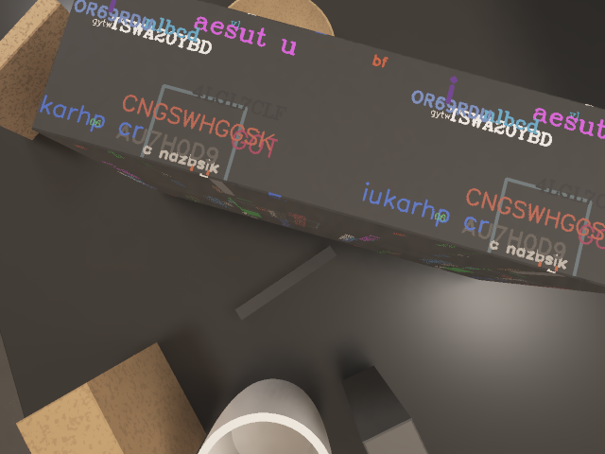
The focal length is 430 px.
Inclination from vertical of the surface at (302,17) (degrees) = 44
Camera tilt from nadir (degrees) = 4
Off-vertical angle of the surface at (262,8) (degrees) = 44
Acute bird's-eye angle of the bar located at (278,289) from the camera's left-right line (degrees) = 34
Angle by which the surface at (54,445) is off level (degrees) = 0
